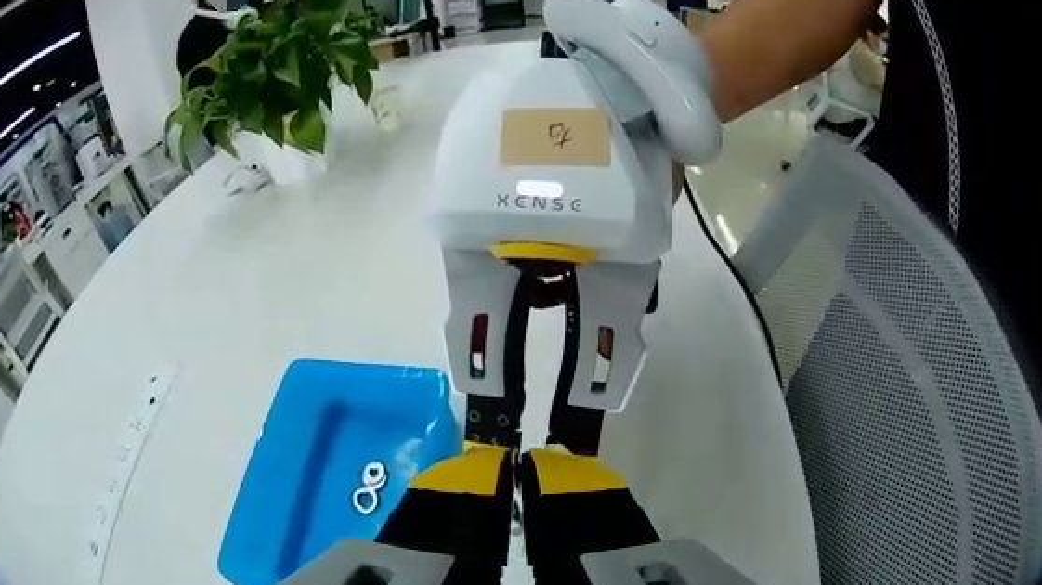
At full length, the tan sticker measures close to 3cm.
